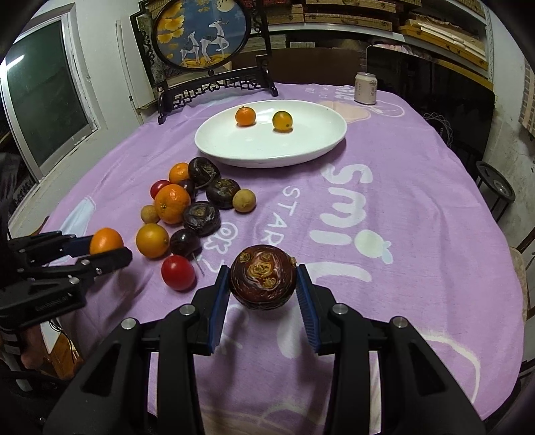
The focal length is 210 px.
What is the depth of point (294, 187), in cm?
24.6
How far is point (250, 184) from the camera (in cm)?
26.1
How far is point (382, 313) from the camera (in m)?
0.13
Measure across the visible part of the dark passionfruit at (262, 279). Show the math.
Physical span ≈ 3.7 cm
Edge pixels: (260, 309), (266, 245)
Span in pixels = √((266 − 260)² + (309 − 245)²) = 64 px
